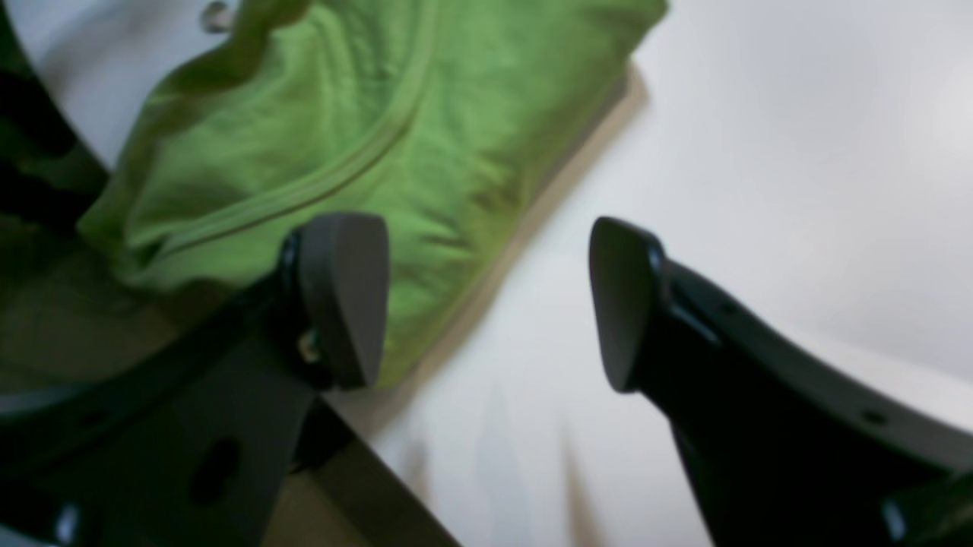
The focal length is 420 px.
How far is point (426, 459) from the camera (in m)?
0.194
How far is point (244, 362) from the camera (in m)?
0.069
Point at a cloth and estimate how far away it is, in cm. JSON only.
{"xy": [397, 109], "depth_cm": 16.7}
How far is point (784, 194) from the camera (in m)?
0.199
